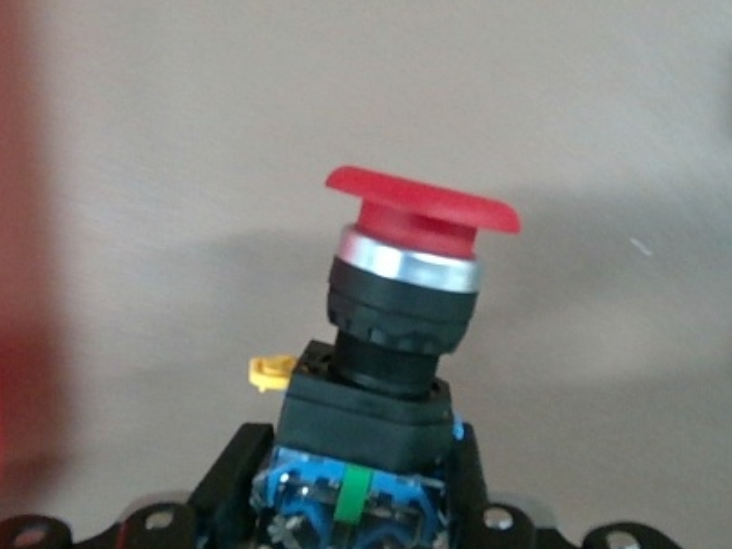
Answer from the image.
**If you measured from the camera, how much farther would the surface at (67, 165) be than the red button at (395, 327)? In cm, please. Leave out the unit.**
9.0

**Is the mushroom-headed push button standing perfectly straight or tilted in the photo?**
It is tilted, leaning slightly to the right.

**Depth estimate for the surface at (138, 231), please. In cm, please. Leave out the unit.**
21.5

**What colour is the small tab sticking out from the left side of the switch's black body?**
Yellow

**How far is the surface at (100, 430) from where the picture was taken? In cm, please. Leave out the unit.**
21.8

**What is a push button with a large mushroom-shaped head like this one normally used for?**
It is normally used as an emergency stop to shut a machine down quickly.

